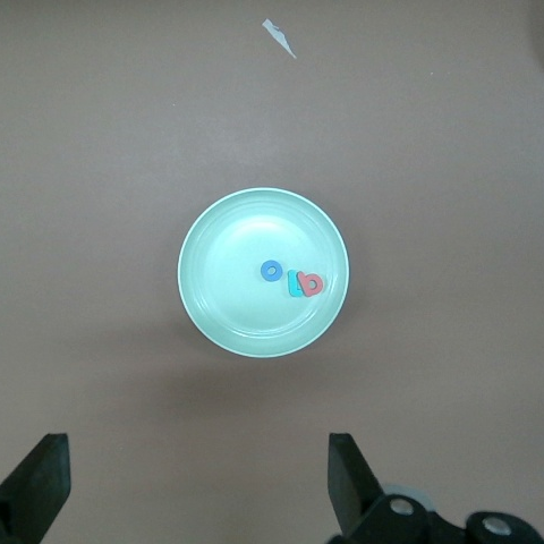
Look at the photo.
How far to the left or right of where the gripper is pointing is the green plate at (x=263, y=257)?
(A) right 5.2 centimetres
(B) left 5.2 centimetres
A

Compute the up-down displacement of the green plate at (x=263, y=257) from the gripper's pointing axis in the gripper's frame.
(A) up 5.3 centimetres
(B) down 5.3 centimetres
A

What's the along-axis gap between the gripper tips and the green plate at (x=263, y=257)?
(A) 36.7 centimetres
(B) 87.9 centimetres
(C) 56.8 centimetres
A

